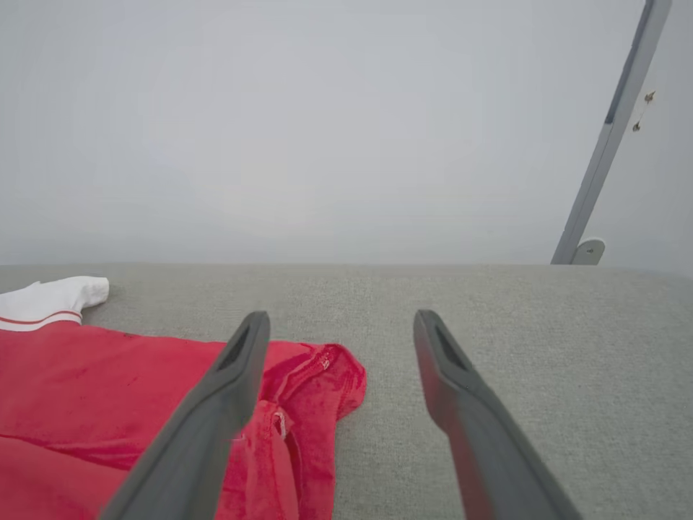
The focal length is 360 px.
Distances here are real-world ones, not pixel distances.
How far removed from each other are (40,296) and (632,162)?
2.536 ft

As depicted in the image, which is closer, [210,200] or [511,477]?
[511,477]

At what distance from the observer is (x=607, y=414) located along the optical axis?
23.7cm

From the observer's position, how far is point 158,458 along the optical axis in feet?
0.19

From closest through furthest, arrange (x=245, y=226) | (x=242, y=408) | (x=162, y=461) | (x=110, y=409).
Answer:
(x=162, y=461) < (x=242, y=408) < (x=110, y=409) < (x=245, y=226)

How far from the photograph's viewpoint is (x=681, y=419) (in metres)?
0.23

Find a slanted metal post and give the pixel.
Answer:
[608,136]

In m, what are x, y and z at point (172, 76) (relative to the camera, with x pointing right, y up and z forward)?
(-0.215, 0.226, 0.446)

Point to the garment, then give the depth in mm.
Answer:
(87, 405), 246 mm

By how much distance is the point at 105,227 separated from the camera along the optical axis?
57.6 centimetres

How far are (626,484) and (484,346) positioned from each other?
0.12 meters

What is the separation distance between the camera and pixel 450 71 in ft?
1.42

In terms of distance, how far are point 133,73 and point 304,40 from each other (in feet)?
0.71

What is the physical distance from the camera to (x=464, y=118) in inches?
18.12

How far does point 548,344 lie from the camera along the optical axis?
290 millimetres

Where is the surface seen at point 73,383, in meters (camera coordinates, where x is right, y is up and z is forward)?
(-0.214, -0.096, 0.262)

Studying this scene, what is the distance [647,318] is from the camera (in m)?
0.32

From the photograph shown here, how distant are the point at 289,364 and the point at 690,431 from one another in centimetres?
27.5

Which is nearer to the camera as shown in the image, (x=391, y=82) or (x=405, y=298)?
(x=405, y=298)
